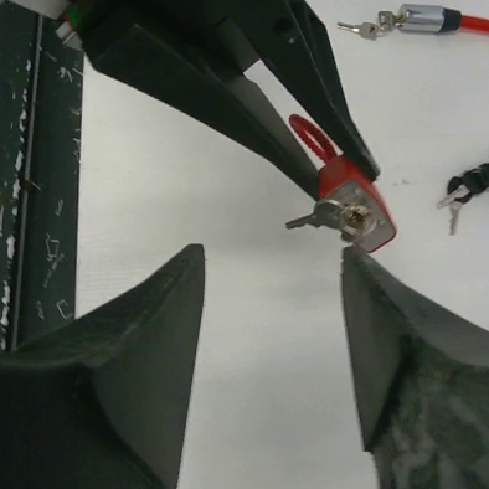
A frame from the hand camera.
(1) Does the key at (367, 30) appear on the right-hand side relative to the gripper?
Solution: Yes
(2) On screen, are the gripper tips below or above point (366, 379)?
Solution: The gripper tips appear above point (366, 379) in the camera image.
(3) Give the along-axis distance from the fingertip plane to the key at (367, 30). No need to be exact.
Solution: Estimated 35 centimetres.
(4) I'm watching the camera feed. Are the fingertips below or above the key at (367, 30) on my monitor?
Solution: The fingertips appear below the key at (367, 30) in the 2D image.
